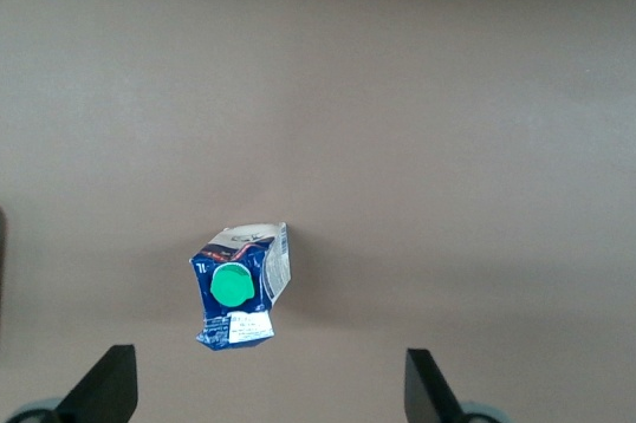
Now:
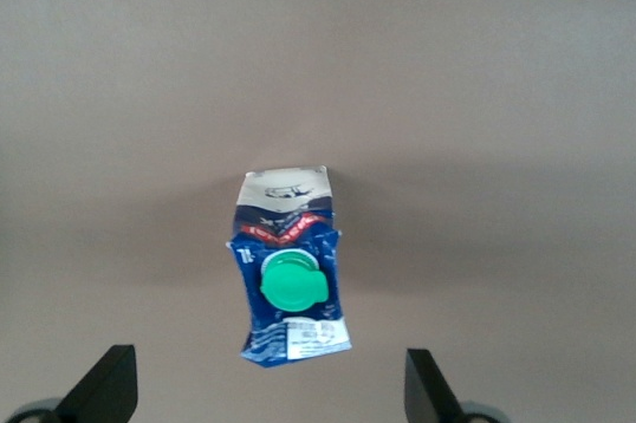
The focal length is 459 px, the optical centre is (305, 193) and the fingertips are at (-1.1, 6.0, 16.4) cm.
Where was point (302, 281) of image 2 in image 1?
[237, 283]
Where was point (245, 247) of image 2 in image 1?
[201, 262]
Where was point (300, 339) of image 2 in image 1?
[238, 328]
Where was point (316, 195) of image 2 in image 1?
[265, 237]
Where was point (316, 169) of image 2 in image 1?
[275, 223]
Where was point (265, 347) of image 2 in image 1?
[213, 334]
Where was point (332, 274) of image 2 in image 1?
[258, 278]
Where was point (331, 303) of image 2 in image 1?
[258, 300]
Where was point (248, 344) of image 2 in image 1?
[201, 330]
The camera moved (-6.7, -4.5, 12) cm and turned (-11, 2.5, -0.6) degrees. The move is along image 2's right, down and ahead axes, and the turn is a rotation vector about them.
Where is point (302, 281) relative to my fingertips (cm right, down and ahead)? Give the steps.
In image 1: (237, 283)
Lens distortion: small
Corrected for the turn = (237, 283) rotated by (11, -2.5, 0.6) degrees = (217, 193)
Disparity in y = 193 - 281 = -88 px
Pixels from centre = 193 - 193 = 0 px
Depth = (focal length · move down - pixels from centre · move ahead) / disparity = (459 · (-4.5) - 0 · 12) / (-88) = (-2065.5 - 0) / (-88) = -2065.5 / (-88) = 23.5 cm
Right of the camera = (x - centre x) · depth / focal length = (302 - 305) · 23.5 / 459 = -0.2 cm
Down from the camera = (y - centre y) · depth / focal length = (281 - 193) · 23.5 / 459 = 4.5 cm
Offset = (right, down, depth) - fingertips = (-0.2, 4.5, 23.5) - (-1.1, 6.0, 16.4) = (0.9, -1.5, 7.1) cm
If I closed now, would that point be between the fingertips? no
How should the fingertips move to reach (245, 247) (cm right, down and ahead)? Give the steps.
In image 1: (201, 262)
Lens distortion: small
Corrected for the turn = (201, 262) rotated by (11, -2.5, 0.6) degrees = (181, 172)
Disparity in y = 172 - 247 = -75 px
Pixels from centre = 172 - 193 = -21 px
Depth = (focal length · move down - pixels from centre · move ahead) / disparity = (459 · (-4.5) - (-21) · 12) / (-75) = (-2065.5 - (-252)) / (-75) = -1813.5 / (-75) = 24.2 cm
Right of the camera = (x - centre x) · depth / focal length = (245 - 305) · 24.2 / 459 = -3.2 cm
Down from the camera = (y - centre y) · depth / focal length = (247 - 193) · 24.2 / 459 = 2.8 cm
Offset = (right, down, depth) - fingertips = (-3.2, 2.8, 24.2) - (-1.1, 6.0, 16.4) = (-2.1, -3.2, 7.8) cm
If I closed now, would that point be between the fingertips? no
